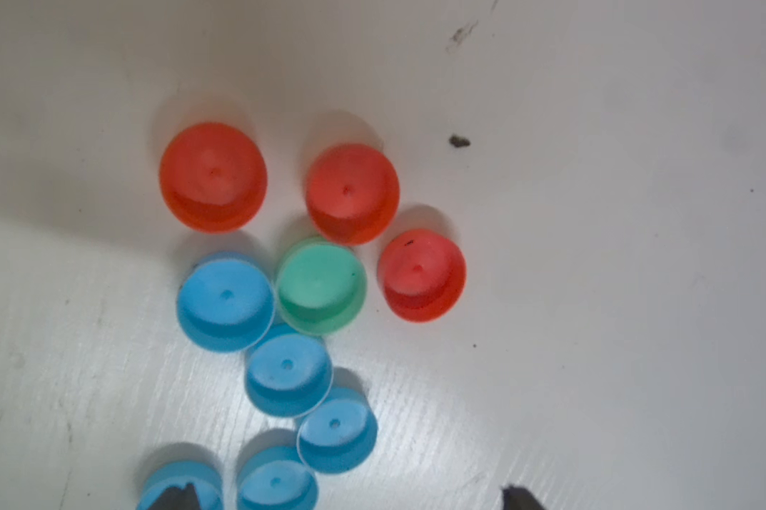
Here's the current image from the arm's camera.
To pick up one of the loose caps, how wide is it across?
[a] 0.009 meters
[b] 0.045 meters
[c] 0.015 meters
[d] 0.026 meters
[d] 0.026 meters
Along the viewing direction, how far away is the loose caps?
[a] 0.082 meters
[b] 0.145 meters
[b] 0.145 meters
